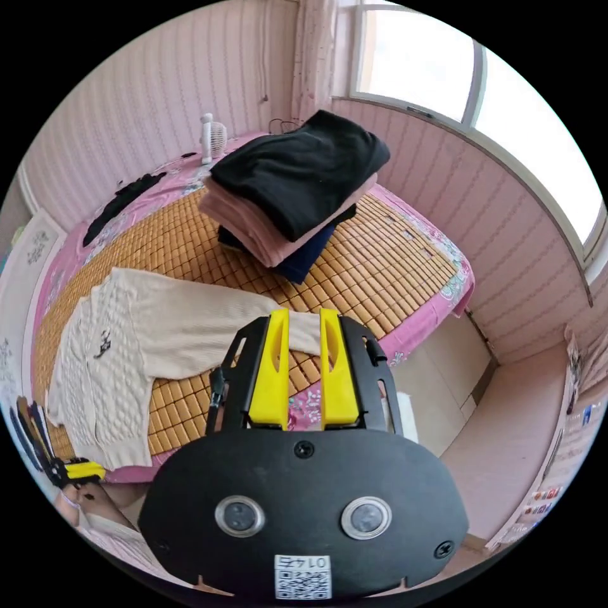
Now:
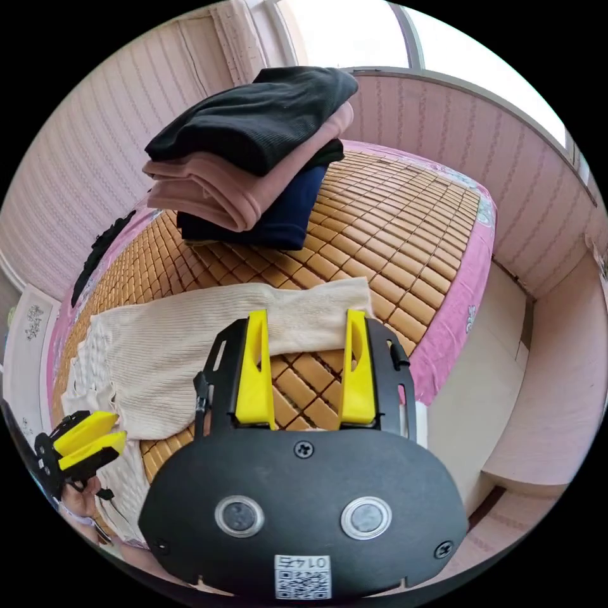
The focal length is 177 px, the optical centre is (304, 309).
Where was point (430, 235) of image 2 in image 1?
[390, 297]
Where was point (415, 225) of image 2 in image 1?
[382, 287]
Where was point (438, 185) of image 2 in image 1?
[424, 253]
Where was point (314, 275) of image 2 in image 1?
[303, 304]
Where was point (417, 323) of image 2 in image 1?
hidden
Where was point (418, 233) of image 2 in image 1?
[381, 293]
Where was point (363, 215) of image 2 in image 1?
[350, 268]
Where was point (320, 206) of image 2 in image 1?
[325, 251]
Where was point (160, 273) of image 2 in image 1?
[191, 257]
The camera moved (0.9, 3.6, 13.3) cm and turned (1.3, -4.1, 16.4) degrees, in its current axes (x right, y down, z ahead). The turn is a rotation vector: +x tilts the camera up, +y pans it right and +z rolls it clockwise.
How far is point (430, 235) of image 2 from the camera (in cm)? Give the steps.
Same point in image 1: (390, 297)
Lens distortion: too large to triangulate
Depth ≈ 20.8 cm
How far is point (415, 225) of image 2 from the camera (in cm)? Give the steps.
Same point in image 1: (382, 287)
Lens distortion: too large to triangulate
Depth ≈ 22.2 cm
